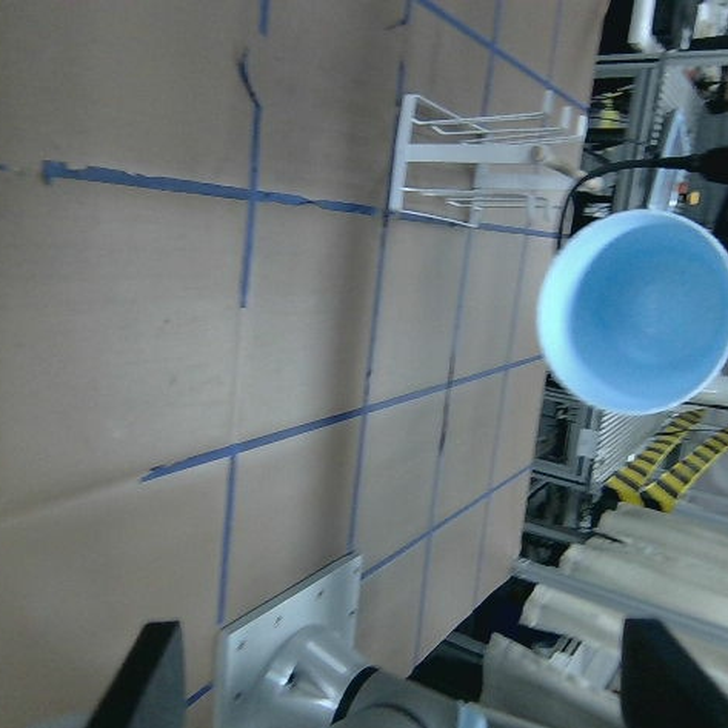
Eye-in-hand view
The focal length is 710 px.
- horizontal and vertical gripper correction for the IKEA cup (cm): right: 13.0, then up: 7.6
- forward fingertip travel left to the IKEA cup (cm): 19.5
